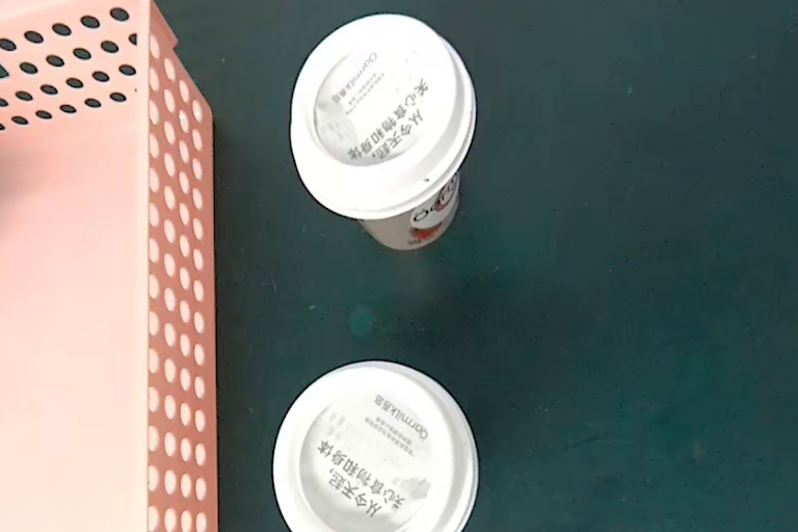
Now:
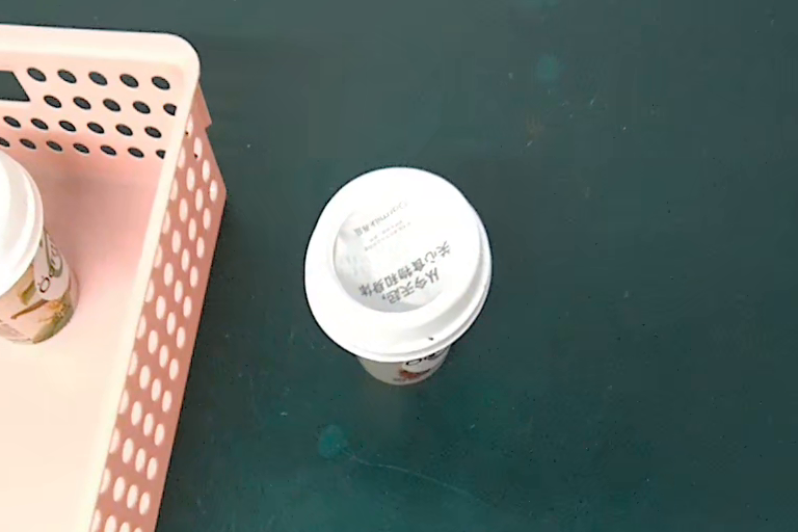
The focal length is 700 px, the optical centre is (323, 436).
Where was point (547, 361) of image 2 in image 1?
[561, 181]
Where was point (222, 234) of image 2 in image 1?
[217, 153]
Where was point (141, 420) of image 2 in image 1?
[177, 341]
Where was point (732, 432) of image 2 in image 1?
[768, 198]
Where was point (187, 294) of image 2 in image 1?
[195, 217]
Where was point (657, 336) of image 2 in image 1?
[671, 122]
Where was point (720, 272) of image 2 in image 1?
[728, 36]
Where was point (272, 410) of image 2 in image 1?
[301, 306]
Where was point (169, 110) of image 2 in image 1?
[133, 40]
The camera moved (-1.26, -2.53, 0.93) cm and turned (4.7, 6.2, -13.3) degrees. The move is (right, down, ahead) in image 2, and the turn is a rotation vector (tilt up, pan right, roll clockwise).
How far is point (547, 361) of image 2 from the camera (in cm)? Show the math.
In image 1: (561, 181)
Lens distortion: small, but non-square pixels can throw off triangulation
Depth by eye ≈ 33.3 cm
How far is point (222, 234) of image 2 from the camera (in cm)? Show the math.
In image 1: (217, 153)
Lens distortion: small, but non-square pixels can throw off triangulation
Depth by eye ≈ 37.0 cm
